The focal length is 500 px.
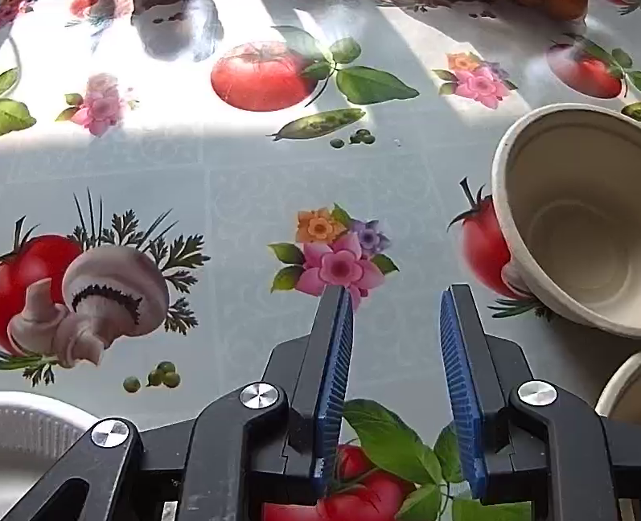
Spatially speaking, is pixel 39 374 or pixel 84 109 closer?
pixel 39 374

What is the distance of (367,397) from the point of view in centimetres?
20.4

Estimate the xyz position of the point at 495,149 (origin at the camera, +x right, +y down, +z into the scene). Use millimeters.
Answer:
(103, -64, 275)

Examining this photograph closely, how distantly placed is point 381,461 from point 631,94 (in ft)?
1.069

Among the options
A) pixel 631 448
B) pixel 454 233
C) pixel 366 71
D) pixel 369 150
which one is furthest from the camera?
pixel 366 71

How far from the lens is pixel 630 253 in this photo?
235 mm

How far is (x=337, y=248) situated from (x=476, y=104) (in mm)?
141

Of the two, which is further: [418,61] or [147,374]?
[418,61]

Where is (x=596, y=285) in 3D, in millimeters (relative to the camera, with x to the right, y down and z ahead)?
(142, 17, 230)

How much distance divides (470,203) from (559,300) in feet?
0.304

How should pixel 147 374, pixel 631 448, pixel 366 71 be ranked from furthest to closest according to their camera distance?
pixel 366 71
pixel 147 374
pixel 631 448

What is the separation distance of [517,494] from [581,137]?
0.722ft

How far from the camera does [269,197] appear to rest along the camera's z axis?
249 millimetres

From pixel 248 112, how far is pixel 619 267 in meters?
0.227

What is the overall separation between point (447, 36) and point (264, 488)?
33.8 centimetres

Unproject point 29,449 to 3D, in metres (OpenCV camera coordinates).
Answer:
(-0.123, 0.083, 0.171)

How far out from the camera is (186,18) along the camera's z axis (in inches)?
12.43

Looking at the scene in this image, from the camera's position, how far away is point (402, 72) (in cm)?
30.2

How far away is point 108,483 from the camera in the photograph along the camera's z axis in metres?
0.061

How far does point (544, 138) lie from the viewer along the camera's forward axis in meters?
0.226

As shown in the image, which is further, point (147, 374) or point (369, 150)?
point (369, 150)

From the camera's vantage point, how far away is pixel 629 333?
0.167m

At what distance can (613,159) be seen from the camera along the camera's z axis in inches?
9.12
